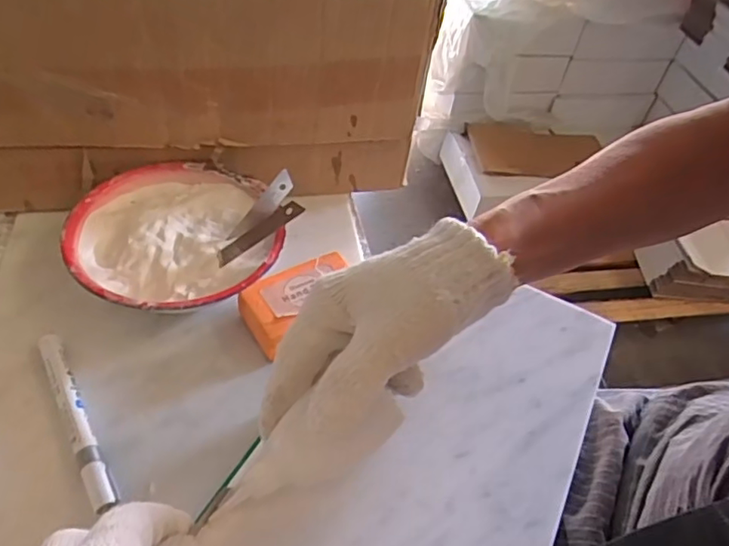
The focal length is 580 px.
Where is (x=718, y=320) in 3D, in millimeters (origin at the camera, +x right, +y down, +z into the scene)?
(936, 127, 1546)

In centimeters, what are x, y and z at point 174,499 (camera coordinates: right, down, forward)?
(-12.3, 14.7, 37.8)

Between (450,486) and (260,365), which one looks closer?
(450,486)

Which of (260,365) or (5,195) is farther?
(5,195)

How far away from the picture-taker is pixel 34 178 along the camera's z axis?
51.5 cm

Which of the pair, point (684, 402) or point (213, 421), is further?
point (684, 402)

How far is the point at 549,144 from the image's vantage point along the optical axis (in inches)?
64.94

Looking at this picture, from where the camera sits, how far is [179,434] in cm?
40.1

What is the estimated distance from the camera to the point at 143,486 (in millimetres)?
375

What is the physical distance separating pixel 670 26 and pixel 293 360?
5.256ft

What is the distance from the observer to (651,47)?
60.75 inches

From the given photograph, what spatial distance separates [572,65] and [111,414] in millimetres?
1507

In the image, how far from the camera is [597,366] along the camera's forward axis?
1.197ft

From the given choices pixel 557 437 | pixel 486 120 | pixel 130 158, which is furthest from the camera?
pixel 486 120

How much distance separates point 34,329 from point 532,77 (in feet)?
4.64

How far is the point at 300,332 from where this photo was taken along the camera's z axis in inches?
11.65

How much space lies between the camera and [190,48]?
44.6cm

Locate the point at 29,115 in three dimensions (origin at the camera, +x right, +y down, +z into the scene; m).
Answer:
(-0.271, -0.127, 0.472)

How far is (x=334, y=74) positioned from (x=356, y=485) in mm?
339

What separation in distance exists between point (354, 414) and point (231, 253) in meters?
0.24

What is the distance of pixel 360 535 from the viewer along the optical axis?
282mm

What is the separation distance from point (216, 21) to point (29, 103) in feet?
0.55

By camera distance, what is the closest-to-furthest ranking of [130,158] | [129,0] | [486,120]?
[129,0] < [130,158] < [486,120]
